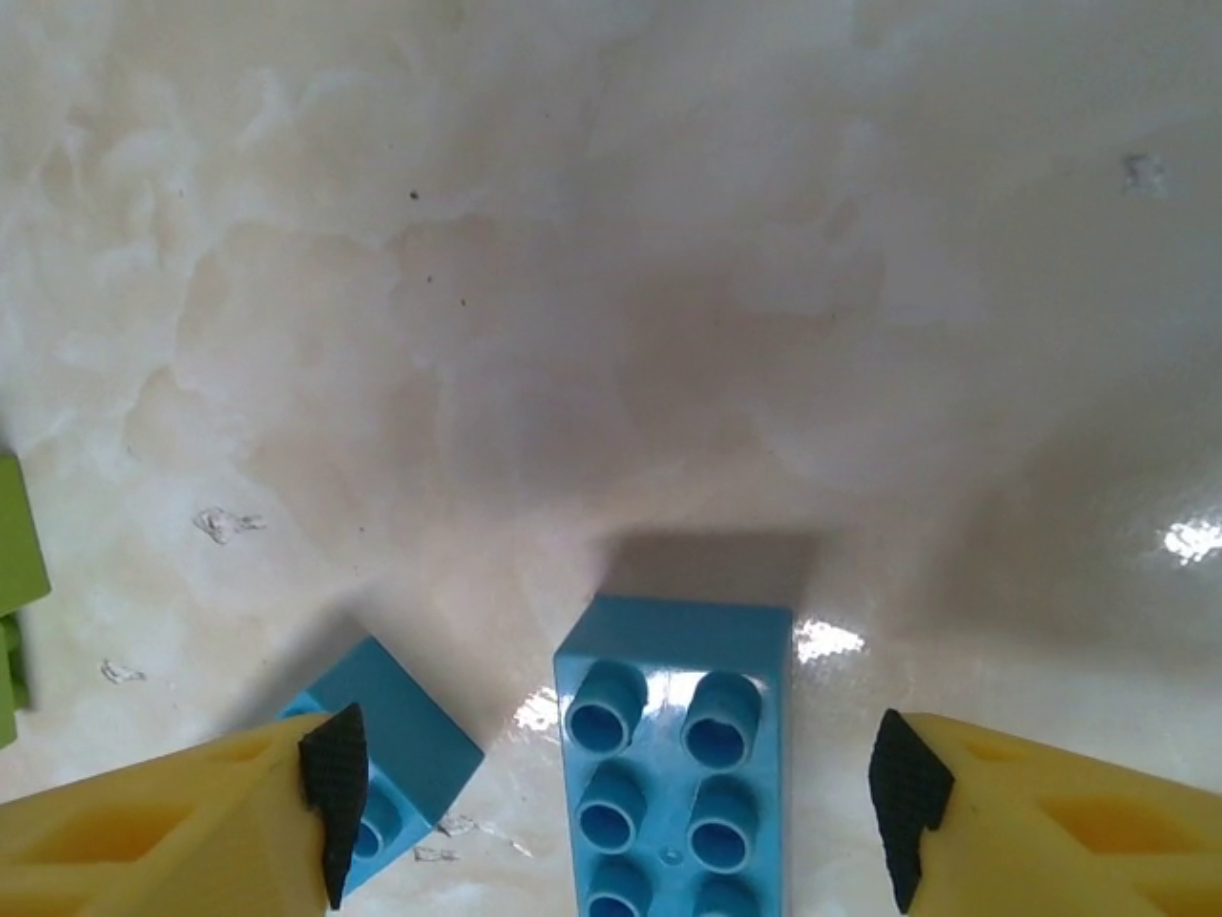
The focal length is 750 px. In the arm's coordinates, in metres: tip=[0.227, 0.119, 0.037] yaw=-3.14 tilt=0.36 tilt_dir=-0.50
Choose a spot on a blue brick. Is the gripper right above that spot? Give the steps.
Blue brick: at (673, 688)
Going straight down, the gripper lands at: (634, 714)
Offset right in the picture ≈ 0.005 m
Offset up in the picture ≈ 0.003 m
Picture right, in the arm's axes = (cos(yaw), sin(yaw)) = (cos(-3.14), sin(-3.14)) = (-1.000, -0.002)
Picture up, in the arm's axes = (-sin(yaw), cos(yaw)) = (0.002, -1.000)
Move = offset right · picture right + offset up · picture up = 0.005 · (-1.000, -0.002) + 0.003 · (0.002, -1.000) = (-0.005, -0.003) m
Goal = tip + move = (0.227, 0.119) + (-0.005, -0.003) = (0.222, 0.116) m
Length of the move = √((-0.005)² + (-0.003)²) = 0.006 m
Lined up (within 0.02 m)? 0.006 < 0.02, so yes
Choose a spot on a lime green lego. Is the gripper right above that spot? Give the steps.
Lime green lego: at (23, 572)
Going straight down, the gripper lands at: (634, 714)
Offset right in the picture ≈ -0.138 m
Offset up in the picture ≈ -0.005 m, after correcting for the viewing angle (in raw pixels, the point is above the landing spot)
Picture right, in the arm's axes = (cos(yaw), sin(yaw)) = (cos(-3.14), sin(-3.14)) = (-1.000, -0.002)
Picture up, in the arm's axes = (-sin(yaw), cos(yaw)) = (0.002, -1.000)
Move = offset right · picture right + offset up · picture up = -0.138 · (-1.000, -0.002) + (-0.005) · (0.002, -1.000) = (0.138, 0.005) m
Goal = tip + move = (0.227, 0.119) + (0.138, 0.005) = (0.365, 0.124) m
Length of the move = √(0.138² + 0.005²) = 0.138 m
Lined up (within 0.02 m)? 0.138 ≥ 0.02, so no
